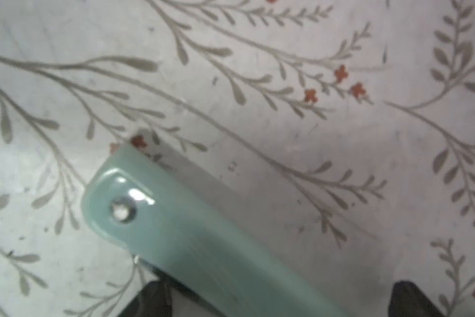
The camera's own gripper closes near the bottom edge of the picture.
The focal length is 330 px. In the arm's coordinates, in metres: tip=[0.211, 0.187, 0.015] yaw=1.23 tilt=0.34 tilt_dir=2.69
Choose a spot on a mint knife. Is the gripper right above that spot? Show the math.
Mint knife: pixel (221, 275)
Spot straight below the gripper: (282, 302)
Gap right in the image ≈ -0.018 m
Gap up in the image ≈ 0.011 m
Image right, in the arm's axes = (cos(yaw), sin(yaw)) = (cos(1.23), sin(1.23)) = (0.334, 0.942)
Image up, in the arm's axes = (-sin(yaw), cos(yaw)) = (-0.942, 0.334)
Move = gap right · image right + gap up · image up = -0.018 · (0.334, 0.942) + 0.011 · (-0.942, 0.334) = (-0.016, -0.013) m
New position = tip + move = (0.211, 0.187) + (-0.016, -0.013) = (0.195, 0.174) m
Length of the move = √((-0.016)² + (-0.013)²) = 0.021 m
Lined up (within 0.02 m)? 0.021 ≥ 0.02, so no
